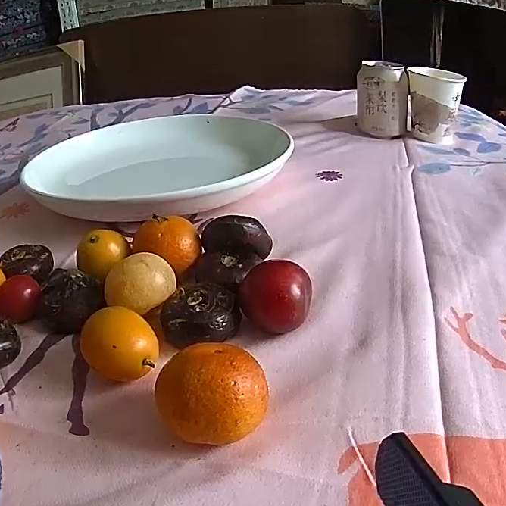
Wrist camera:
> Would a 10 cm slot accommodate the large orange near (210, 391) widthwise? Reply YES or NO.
YES
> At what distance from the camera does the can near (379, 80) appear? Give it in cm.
Around 46.7 cm
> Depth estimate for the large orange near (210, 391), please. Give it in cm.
Around 17.5 cm
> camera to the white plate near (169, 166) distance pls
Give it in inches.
Around 18.0 in
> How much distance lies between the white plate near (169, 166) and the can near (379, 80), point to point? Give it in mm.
Around 270 mm
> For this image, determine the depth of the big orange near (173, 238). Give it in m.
Around 0.283 m
